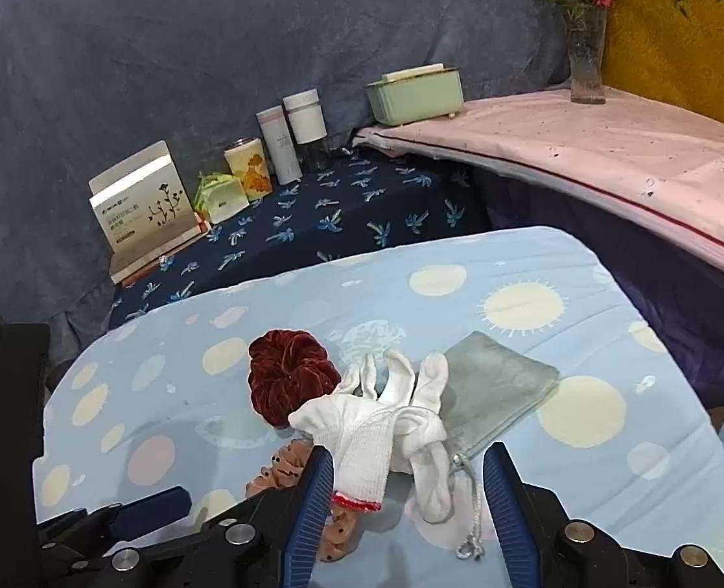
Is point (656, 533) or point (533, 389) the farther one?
point (533, 389)

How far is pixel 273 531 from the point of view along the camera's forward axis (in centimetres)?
7.5

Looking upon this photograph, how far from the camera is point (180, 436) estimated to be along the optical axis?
0.27 meters

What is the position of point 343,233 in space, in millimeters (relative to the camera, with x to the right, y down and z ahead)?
(-32, -100, 665)

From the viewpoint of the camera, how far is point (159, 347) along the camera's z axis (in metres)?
0.40

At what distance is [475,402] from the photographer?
0.22 m

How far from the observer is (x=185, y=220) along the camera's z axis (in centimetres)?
79.0

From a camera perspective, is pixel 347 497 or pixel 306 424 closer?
pixel 347 497

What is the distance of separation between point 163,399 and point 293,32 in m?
0.84

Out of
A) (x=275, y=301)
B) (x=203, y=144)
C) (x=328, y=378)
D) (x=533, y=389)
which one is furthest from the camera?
(x=203, y=144)

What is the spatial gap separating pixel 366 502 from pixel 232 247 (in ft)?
1.92

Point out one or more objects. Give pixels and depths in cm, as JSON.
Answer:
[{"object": "white glove", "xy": [370, 434], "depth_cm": 17.7}, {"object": "blue spotted cloth", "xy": [574, 324], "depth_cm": 25.6}, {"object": "grey pouch", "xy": [490, 389], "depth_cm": 22.5}]

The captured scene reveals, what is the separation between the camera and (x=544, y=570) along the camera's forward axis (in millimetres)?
58

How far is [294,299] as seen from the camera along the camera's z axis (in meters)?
0.39

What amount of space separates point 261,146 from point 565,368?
2.730 feet

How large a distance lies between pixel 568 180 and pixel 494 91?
2.409ft

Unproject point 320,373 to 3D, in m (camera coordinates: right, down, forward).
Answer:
(-0.027, 0.051, 0.259)

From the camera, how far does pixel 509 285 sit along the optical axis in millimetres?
316
